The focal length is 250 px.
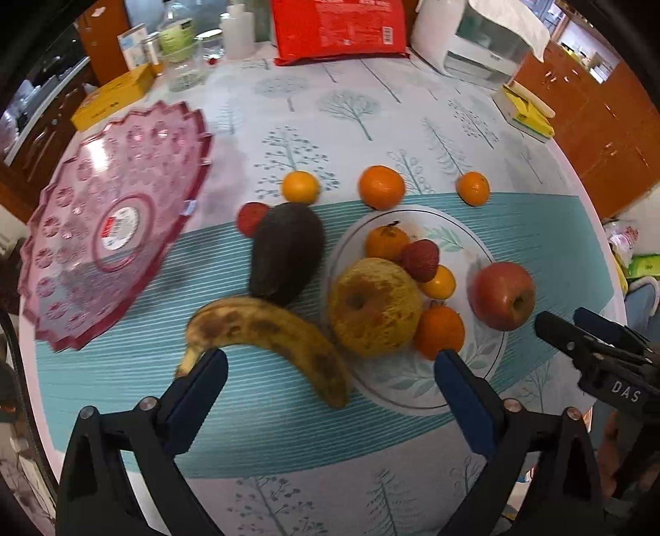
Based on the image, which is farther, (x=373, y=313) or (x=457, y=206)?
(x=457, y=206)

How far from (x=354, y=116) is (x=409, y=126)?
0.259ft

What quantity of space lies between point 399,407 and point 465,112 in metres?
0.475

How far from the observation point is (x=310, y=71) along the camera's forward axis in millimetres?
326

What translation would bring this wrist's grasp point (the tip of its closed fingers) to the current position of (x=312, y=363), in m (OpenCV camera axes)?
(-0.010, 0.021, 0.033)

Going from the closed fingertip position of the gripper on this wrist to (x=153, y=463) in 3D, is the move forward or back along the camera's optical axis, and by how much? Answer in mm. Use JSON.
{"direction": "back", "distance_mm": 90}

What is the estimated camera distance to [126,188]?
223 mm

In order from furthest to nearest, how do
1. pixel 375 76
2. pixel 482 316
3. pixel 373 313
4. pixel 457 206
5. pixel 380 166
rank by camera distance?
1. pixel 375 76
2. pixel 457 206
3. pixel 380 166
4. pixel 482 316
5. pixel 373 313

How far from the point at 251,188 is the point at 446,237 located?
210 millimetres

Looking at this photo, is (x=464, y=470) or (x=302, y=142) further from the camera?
(x=302, y=142)

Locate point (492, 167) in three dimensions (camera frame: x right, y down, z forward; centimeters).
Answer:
(24.5, -16.8, 29.5)

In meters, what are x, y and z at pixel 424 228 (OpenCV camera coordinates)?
(0.099, -0.053, 0.246)

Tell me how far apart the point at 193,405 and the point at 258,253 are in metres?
0.115

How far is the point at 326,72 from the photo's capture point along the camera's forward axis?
329mm

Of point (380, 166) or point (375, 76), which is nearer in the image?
point (380, 166)

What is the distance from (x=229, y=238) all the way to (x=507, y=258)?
30.7cm

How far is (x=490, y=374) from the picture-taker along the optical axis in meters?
0.206

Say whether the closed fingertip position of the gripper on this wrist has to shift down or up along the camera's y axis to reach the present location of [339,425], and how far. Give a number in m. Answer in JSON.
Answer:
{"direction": "down", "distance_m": 0.084}

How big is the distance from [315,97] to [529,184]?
368 mm

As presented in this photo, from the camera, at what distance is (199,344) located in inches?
6.51

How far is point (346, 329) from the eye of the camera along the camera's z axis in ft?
0.544

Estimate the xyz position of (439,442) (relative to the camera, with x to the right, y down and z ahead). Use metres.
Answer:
(0.102, 0.149, 0.183)

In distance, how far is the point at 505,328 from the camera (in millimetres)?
187

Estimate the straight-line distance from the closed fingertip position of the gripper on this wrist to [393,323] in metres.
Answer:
0.049

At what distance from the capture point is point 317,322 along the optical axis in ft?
0.680

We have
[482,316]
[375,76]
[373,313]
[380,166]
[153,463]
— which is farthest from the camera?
[375,76]

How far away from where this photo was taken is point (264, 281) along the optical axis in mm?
174
